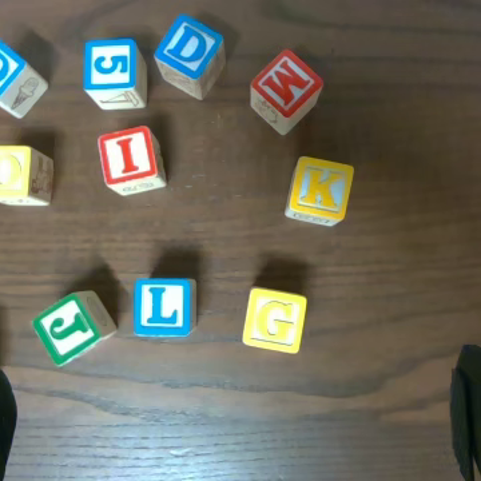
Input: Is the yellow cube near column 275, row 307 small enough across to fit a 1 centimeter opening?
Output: no
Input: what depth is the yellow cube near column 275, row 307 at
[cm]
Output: 22.9 centimeters
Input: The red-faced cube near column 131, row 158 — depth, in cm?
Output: 24.2 centimeters
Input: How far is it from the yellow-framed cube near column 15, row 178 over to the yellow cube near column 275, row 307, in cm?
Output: 16.3 centimeters
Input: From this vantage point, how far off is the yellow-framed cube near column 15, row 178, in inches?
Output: 9.7 inches
